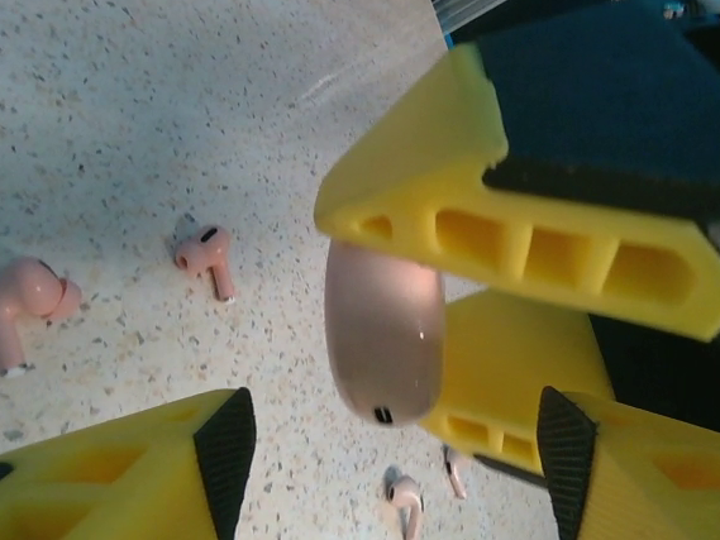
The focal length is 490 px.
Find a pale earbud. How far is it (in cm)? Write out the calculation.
Location: (205, 252)
Opposite edges: (178, 266), (228, 263)
Size in the image = sqrt((228 - 178)**2 + (266 - 263)**2) = 50 px
Physical size ~ 2.0 cm
Depth = focal length * physical size / size in the image = 490 * 2.0 / 50 = 19.6 cm
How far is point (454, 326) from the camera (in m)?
0.127
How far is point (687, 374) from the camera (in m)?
0.110
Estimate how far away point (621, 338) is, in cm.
11.9
